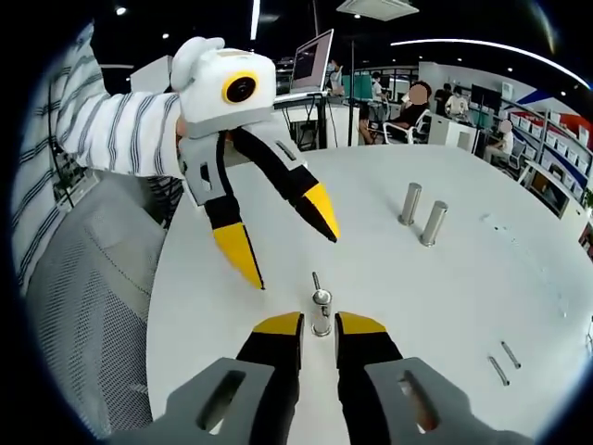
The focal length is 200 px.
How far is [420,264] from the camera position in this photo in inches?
8.57

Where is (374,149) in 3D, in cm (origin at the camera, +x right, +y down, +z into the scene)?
(21.2, -25.0, 57.3)

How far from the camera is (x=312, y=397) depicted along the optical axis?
0.380ft

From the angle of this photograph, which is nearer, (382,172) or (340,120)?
(382,172)

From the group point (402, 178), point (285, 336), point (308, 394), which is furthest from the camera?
point (402, 178)

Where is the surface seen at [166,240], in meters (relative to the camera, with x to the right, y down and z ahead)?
(-0.244, 0.022, 0.274)

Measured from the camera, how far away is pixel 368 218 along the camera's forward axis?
295 mm

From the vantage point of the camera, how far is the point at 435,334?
0.477 ft

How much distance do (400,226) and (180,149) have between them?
293 mm

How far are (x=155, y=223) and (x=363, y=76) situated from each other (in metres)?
1.894

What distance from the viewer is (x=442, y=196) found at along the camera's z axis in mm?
346

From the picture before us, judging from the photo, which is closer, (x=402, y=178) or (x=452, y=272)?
(x=452, y=272)

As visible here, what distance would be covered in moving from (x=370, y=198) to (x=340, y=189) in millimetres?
61

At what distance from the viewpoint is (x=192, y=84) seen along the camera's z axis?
0.290 ft

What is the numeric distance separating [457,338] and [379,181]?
1.108 ft

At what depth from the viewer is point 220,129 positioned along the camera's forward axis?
13.3cm

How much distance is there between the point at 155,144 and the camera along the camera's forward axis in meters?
0.148
